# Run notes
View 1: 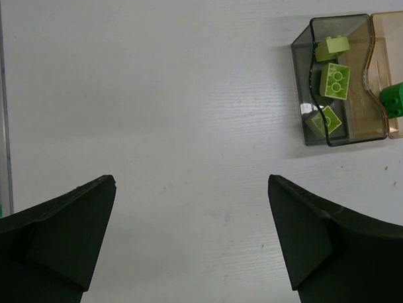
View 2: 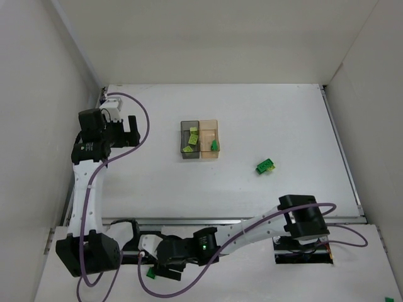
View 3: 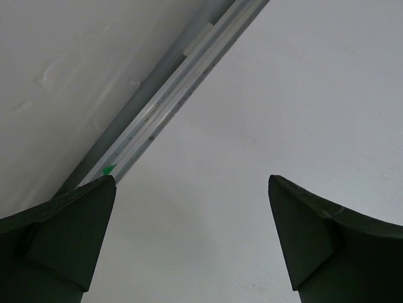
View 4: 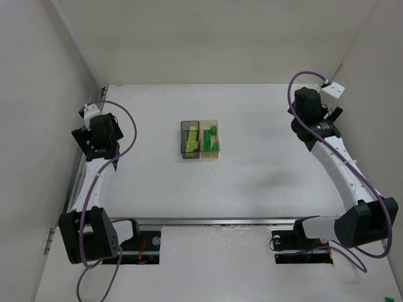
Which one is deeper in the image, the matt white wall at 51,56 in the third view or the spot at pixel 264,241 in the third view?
The spot at pixel 264,241 in the third view is the more distant one.
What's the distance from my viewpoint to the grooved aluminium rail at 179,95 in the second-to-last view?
Roughly 13.7 inches from the viewpoint.
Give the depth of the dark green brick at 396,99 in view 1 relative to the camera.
14.1 inches or so.
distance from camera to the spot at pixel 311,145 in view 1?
Close to 14.8 inches.
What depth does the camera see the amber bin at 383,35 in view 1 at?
15.3 inches from the camera.
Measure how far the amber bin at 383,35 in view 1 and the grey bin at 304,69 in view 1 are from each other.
Close to 5.3 inches.
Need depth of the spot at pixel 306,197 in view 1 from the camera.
4.1 inches, roughly.
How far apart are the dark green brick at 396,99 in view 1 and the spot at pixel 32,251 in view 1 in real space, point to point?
The distance is about 17.3 inches.
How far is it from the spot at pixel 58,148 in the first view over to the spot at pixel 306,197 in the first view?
13.1 inches
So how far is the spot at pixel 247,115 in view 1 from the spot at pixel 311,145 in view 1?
Estimated: 4.0 inches.
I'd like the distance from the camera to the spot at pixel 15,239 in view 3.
Maybe 2.8 inches.
